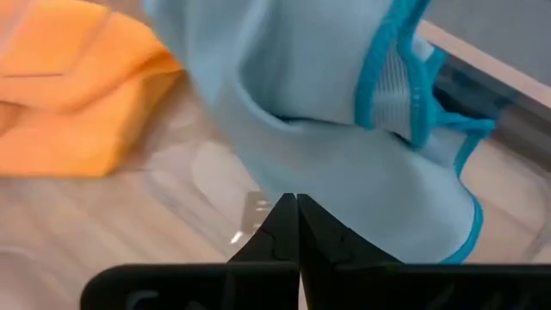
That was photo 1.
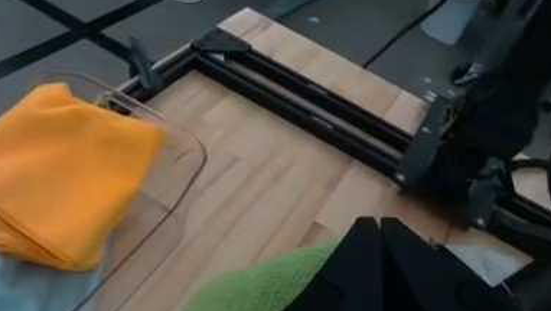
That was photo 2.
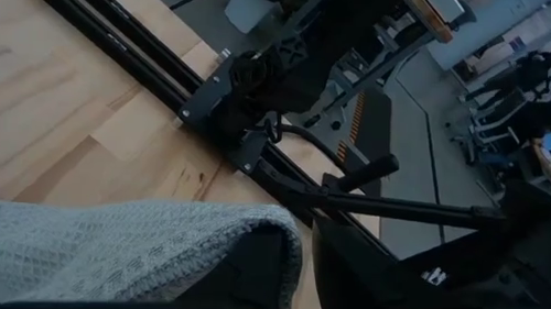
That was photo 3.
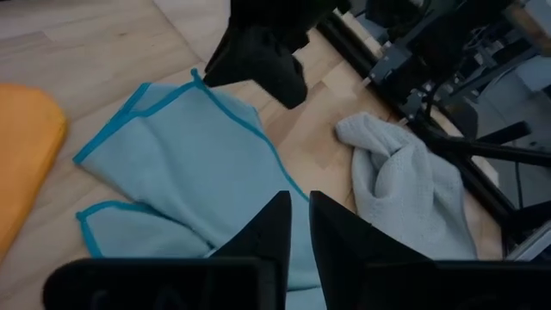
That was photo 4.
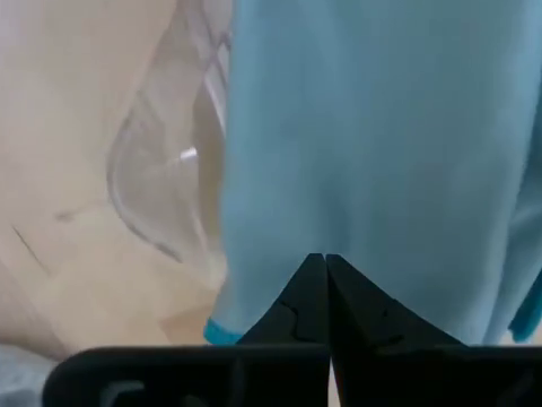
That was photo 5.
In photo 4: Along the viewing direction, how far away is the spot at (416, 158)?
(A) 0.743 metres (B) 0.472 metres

B

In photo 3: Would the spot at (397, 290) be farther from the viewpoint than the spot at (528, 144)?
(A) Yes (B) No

B

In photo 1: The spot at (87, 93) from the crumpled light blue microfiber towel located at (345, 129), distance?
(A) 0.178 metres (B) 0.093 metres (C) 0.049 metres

A

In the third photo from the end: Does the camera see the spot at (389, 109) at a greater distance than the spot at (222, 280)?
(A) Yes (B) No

A

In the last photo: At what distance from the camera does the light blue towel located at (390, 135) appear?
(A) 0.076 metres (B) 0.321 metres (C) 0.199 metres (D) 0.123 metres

D

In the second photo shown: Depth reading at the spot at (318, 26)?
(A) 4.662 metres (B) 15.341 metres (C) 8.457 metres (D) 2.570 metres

D

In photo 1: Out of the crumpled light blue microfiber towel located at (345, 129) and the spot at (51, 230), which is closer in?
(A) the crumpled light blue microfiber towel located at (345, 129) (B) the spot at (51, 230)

A

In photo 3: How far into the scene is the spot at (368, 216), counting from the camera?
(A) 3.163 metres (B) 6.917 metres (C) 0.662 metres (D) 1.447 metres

C

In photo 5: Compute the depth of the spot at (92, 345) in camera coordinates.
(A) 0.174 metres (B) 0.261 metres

A

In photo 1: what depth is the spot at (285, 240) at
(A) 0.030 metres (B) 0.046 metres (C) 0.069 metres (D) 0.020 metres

C

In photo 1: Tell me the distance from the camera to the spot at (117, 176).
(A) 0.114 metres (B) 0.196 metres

B

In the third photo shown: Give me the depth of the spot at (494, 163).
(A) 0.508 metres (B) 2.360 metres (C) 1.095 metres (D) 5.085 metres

D

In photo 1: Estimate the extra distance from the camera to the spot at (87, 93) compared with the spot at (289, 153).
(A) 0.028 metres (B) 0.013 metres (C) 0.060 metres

C

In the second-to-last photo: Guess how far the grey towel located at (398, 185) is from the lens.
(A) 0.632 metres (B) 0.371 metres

B

